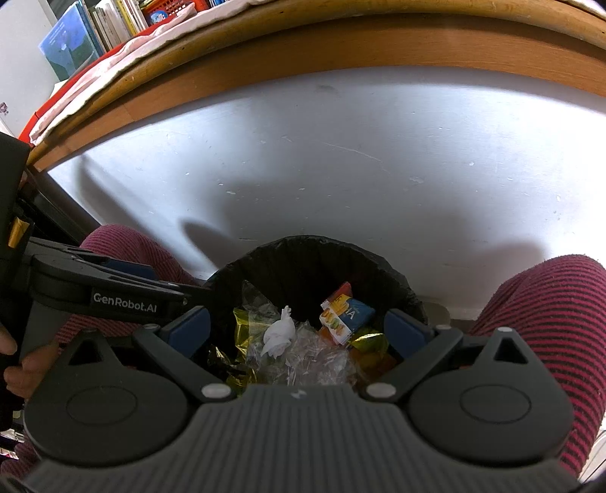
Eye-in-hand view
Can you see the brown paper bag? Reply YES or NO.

NO

black bag visible? Reply YES or NO.

YES

